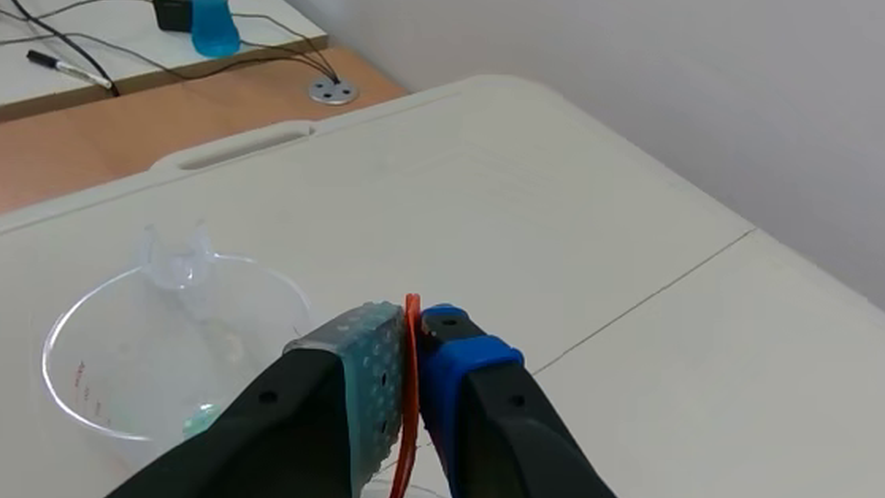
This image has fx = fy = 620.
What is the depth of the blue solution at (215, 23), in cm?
87.7
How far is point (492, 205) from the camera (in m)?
0.447
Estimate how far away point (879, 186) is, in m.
0.510
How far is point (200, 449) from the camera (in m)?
0.075
